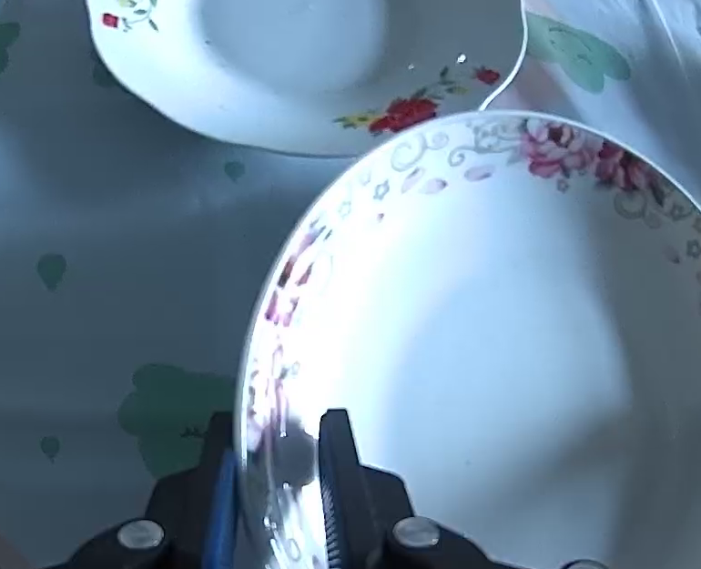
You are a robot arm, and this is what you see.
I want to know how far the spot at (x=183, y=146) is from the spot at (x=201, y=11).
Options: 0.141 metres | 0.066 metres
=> 0.066 metres
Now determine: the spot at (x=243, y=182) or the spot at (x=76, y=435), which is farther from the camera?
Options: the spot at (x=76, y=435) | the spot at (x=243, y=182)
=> the spot at (x=243, y=182)
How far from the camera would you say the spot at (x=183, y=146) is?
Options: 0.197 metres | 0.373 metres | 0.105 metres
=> 0.197 metres
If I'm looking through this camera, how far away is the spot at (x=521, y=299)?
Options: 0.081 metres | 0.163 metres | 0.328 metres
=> 0.163 metres
